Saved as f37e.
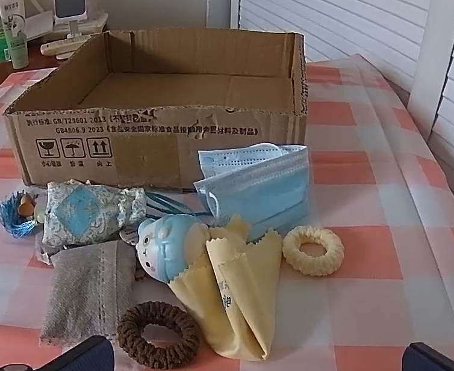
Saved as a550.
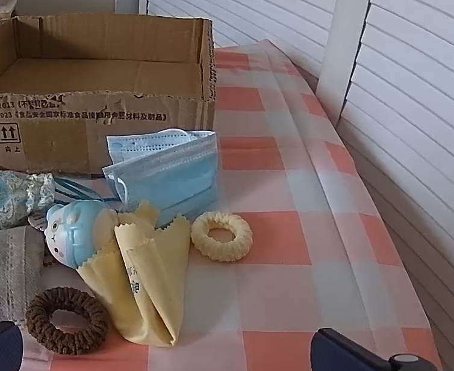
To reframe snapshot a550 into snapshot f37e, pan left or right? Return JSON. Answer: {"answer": "left"}
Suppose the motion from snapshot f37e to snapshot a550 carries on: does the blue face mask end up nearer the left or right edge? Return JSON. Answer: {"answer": "left"}
